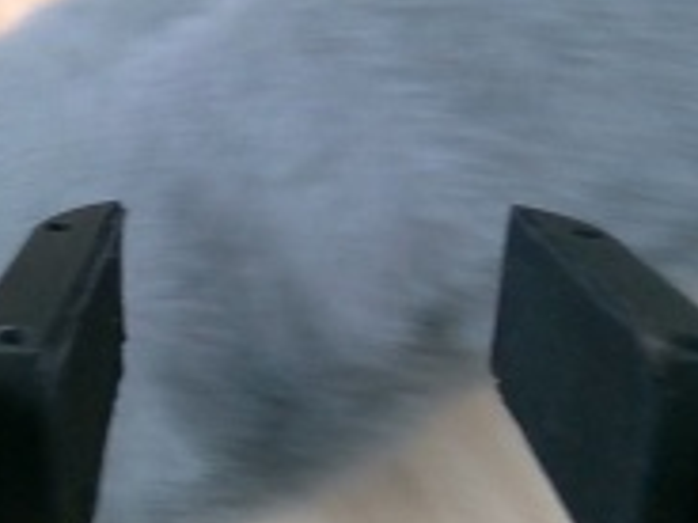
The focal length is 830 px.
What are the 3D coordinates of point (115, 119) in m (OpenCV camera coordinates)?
(-0.045, -0.027, 0.153)

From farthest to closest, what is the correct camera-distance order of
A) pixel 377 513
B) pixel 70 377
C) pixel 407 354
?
pixel 377 513, pixel 407 354, pixel 70 377

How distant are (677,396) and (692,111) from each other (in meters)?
0.09

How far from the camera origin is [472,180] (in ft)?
0.49

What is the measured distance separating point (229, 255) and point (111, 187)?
26 mm

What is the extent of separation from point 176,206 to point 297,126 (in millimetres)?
27

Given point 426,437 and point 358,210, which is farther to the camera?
point 426,437

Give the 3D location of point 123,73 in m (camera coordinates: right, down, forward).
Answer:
(-0.044, -0.037, 0.156)

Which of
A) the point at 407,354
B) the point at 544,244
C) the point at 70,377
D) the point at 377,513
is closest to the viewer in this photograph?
the point at 70,377

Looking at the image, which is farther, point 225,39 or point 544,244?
point 225,39

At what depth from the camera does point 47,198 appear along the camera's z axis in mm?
151

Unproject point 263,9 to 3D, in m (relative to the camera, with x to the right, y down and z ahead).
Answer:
(-0.017, -0.049, 0.155)

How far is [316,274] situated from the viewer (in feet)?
0.49

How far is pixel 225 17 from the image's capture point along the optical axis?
157mm

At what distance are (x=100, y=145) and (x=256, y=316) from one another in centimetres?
4.4

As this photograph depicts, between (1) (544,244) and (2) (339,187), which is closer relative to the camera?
(1) (544,244)

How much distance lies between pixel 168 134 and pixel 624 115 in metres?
0.08

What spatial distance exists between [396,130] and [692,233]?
2.00 inches

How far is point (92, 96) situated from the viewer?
0.507 ft

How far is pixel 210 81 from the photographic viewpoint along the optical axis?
0.15m

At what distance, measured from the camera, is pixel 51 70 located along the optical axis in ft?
0.51

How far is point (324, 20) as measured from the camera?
6.03 inches

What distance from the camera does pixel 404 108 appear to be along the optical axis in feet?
0.49
